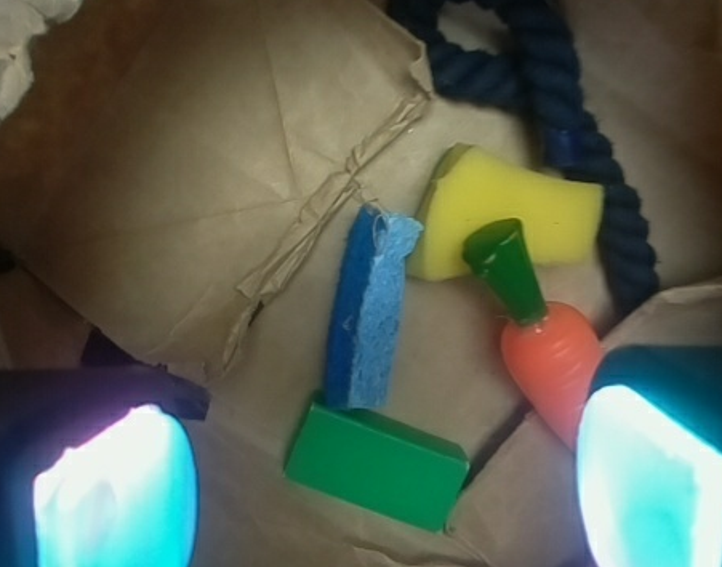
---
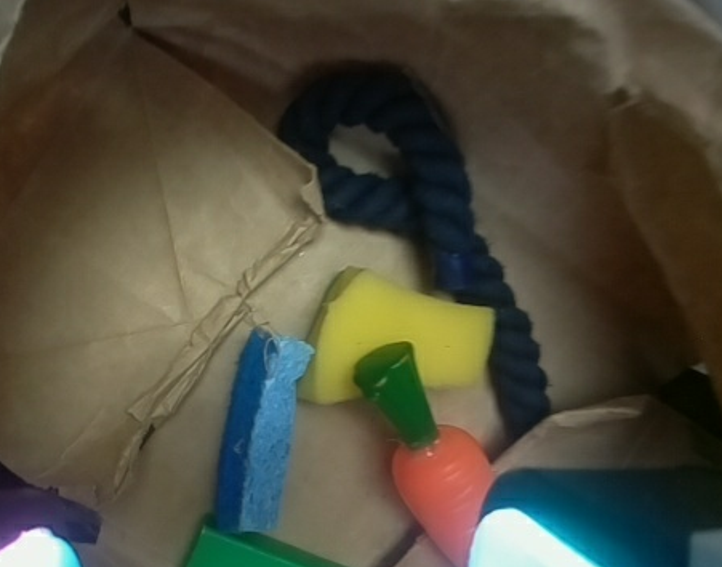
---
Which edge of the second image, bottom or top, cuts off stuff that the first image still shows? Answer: Bottom
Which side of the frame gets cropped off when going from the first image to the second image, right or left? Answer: Left
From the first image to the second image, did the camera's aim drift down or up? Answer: Up
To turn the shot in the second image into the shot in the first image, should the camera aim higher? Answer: No
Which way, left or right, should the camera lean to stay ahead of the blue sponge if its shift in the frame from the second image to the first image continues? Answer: Right
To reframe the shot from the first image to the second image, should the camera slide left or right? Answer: Right
